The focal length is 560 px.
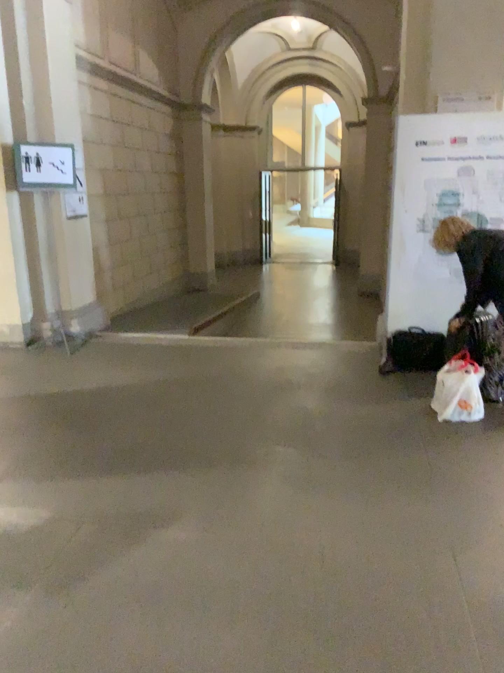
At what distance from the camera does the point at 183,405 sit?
12.8 ft

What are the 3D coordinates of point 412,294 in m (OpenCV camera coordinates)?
(1.28, -0.32, 4.52)

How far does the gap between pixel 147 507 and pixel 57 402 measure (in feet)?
5.25

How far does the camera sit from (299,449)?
3219 mm

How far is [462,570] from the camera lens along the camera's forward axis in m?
2.19

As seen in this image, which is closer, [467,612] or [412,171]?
[467,612]

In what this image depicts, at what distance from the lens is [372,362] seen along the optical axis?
4691 mm

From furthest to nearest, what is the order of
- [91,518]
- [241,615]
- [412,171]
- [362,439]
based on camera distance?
[412,171] > [362,439] > [91,518] > [241,615]

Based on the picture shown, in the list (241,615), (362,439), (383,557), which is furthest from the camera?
(362,439)

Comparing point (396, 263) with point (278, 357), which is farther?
point (278, 357)

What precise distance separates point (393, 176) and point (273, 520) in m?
2.87

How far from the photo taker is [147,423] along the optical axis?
142 inches

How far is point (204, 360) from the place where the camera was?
4.82 m

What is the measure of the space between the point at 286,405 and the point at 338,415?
0.39m

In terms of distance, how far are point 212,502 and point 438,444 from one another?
4.55 ft

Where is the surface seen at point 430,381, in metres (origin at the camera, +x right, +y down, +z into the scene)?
(1.35, 0.35, 4.26)

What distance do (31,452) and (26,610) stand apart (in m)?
1.31

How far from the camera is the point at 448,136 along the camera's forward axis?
4.15 metres

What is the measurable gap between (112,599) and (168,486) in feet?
2.61

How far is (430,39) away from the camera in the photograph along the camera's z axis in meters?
4.22

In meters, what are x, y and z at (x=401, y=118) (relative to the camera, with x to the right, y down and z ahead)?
(1.12, -1.63, 4.25)

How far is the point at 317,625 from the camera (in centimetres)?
193

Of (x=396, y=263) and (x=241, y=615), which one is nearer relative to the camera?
(x=241, y=615)
